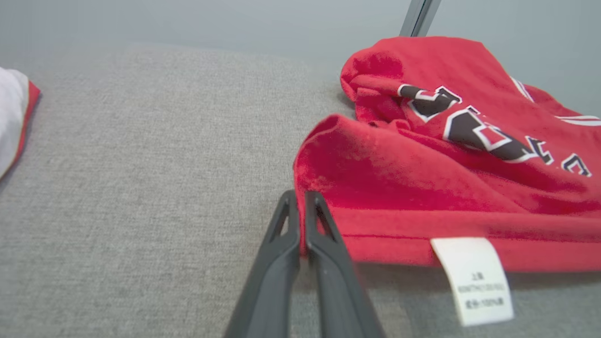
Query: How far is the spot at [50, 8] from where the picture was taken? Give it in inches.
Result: Somewhere near 19.7 inches.
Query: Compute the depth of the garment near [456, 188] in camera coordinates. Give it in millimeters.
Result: Its depth is about 137 millimeters.
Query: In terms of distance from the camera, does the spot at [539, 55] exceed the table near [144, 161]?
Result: yes
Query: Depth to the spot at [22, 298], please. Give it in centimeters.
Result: 11.0 centimeters, roughly.
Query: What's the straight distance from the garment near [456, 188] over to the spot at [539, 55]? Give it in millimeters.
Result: That's roughly 791 millimeters.
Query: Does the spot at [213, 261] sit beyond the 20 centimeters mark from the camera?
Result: no
